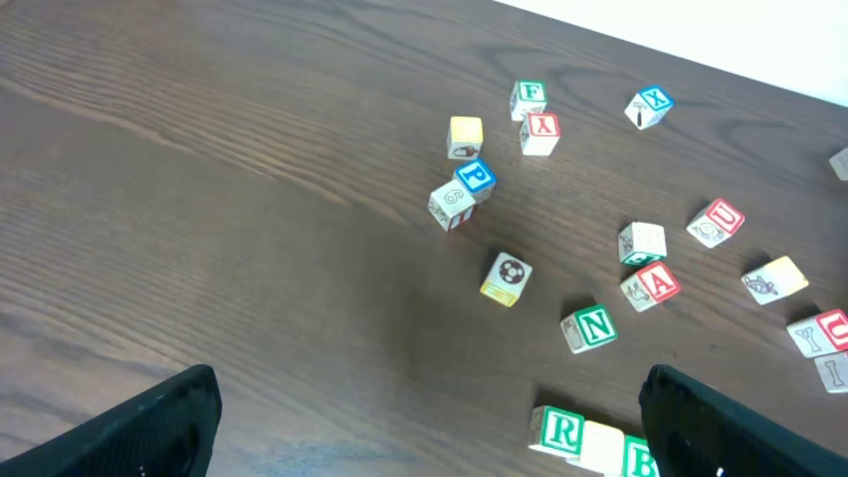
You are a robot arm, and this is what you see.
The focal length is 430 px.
Measuring the pale block near (640, 237)'s sideways offset from the gripper along the camera's left-to-right axis, is it positive or negative?
positive
Taking x to grow rightward, would the offset dx = x_centre - x_object for the plain-sided block near (775, 280) be positive or negative?
negative
From the camera's view, which side of the plain-sided block near (775, 280), left or right, is nearer to the gripper?
left
